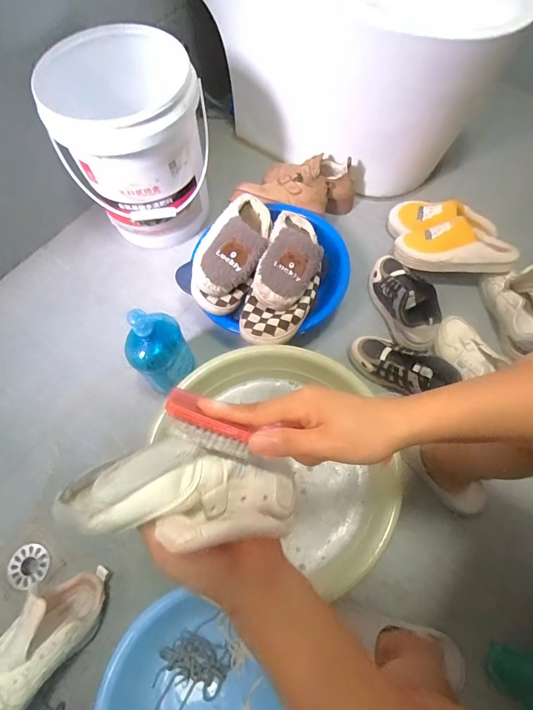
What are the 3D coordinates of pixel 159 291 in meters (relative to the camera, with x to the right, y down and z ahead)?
(-0.259, -0.155, 0.922)

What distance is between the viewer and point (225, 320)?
773 mm

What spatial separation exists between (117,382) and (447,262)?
2.506 ft

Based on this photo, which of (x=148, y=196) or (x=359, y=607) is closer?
(x=359, y=607)

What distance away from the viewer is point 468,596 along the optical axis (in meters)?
0.670

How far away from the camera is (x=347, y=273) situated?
85.5 cm

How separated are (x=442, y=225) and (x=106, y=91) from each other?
798 mm

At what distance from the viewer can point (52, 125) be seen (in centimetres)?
67.3

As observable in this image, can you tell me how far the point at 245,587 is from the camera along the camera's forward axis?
0.259m

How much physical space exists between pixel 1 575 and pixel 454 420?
2.688 ft

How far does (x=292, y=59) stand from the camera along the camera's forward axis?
2.769 feet

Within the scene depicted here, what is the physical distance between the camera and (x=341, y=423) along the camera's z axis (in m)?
0.287

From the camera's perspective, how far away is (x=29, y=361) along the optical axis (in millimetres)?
864

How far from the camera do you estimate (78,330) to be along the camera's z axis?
897 millimetres

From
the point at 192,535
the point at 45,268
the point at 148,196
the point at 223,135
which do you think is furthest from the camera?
the point at 223,135

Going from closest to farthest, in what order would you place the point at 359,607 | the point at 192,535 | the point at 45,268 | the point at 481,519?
the point at 192,535 → the point at 359,607 → the point at 481,519 → the point at 45,268

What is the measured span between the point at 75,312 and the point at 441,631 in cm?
98.0

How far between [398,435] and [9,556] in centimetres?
77.5

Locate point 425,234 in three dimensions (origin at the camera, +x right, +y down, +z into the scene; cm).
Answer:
(35.4, -26.9, 85.1)

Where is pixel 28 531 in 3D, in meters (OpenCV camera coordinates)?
(-0.452, 0.335, 0.723)

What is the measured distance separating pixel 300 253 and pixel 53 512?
27.11 inches

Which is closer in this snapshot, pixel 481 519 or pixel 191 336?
pixel 481 519

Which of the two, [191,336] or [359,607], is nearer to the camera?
[359,607]
